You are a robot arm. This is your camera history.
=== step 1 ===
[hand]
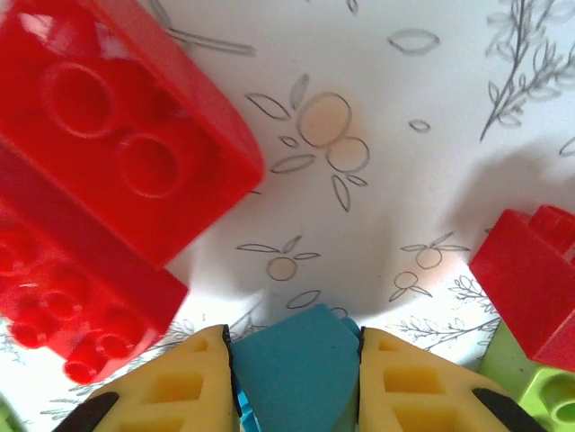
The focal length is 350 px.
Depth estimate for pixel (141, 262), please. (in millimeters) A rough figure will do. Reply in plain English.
Pixel (141, 262) appears at a camera distance of 96 mm.

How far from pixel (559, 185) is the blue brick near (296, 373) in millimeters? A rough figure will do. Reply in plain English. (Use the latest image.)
Going straight from the blue brick near (296, 373) to pixel (559, 185) covers 77 mm.

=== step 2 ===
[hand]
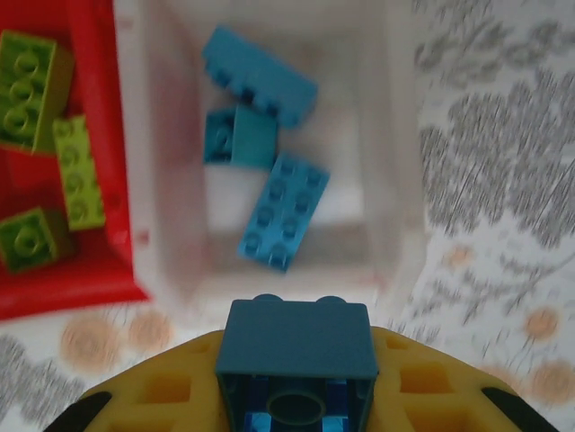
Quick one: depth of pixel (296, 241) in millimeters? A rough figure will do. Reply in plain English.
Pixel (296, 241) is at a depth of 200 mm.

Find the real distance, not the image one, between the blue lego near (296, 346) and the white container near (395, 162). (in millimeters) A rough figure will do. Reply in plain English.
Straight-line distance, the blue lego near (296, 346) to the white container near (395, 162): 100 mm.

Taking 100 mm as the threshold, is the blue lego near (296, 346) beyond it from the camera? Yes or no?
no

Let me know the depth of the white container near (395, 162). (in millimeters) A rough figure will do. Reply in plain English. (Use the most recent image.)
As far as I can tell, the white container near (395, 162) is 143 mm from the camera.

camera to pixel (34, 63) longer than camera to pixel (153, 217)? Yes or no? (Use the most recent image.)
yes

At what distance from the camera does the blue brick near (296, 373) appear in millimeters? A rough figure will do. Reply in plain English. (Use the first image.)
The z-distance from the camera to the blue brick near (296, 373) is 83 mm.

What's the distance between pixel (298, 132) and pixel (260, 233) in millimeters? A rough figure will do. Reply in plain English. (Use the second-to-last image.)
distance from pixel (298, 132) to pixel (260, 233) is roughly 29 mm

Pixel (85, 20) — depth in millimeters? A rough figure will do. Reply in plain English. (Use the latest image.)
The z-distance from the camera to pixel (85, 20) is 145 mm.

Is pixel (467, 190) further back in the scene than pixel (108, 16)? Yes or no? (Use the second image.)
yes

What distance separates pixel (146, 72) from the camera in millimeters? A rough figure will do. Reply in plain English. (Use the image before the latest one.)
Relative to the camera, pixel (146, 72) sits at a depth of 63 mm.

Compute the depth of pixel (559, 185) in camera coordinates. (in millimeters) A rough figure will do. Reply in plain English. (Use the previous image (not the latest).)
The camera's distance to pixel (559, 185) comes out to 83 mm.

